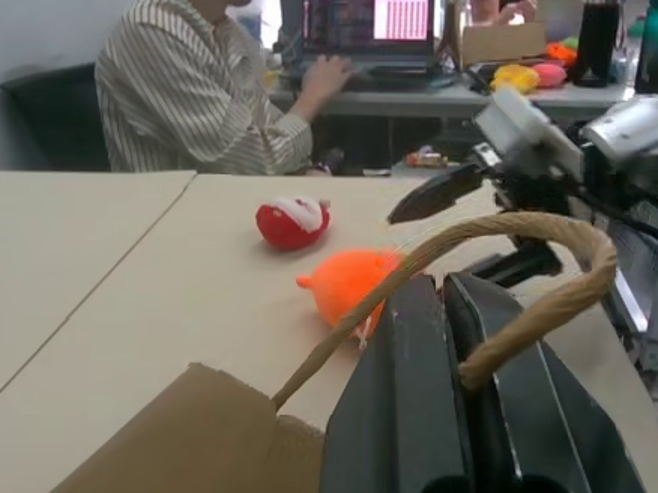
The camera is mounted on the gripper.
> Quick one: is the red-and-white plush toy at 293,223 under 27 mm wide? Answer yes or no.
No
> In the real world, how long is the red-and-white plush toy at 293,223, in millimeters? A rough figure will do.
68
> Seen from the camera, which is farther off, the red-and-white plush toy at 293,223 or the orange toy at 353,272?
red-and-white plush toy
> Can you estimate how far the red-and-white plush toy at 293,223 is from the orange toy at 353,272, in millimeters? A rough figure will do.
119
